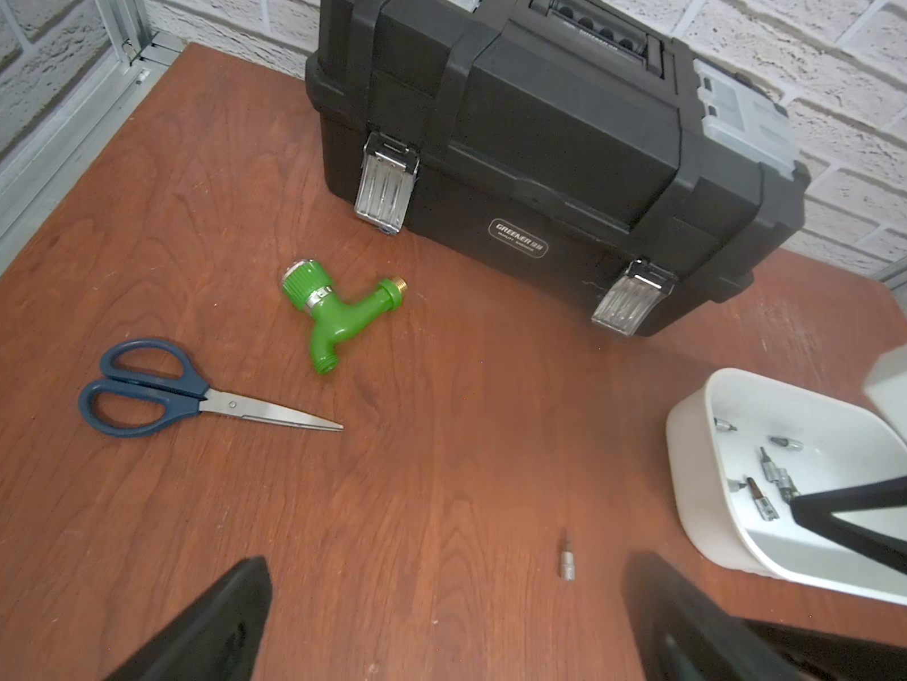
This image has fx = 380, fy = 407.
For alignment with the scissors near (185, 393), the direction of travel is left.
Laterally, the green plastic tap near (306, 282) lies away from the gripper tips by 11.5 centimeters to the left.
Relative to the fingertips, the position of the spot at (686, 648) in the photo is lower.
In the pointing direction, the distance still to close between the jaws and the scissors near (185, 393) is 16.7 centimeters.
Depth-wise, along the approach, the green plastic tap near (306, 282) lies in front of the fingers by 23.3 centimeters.
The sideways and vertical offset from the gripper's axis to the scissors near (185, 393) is 18.8 centimeters to the left and 5.9 centimeters down.
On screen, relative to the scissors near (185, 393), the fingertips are lower.
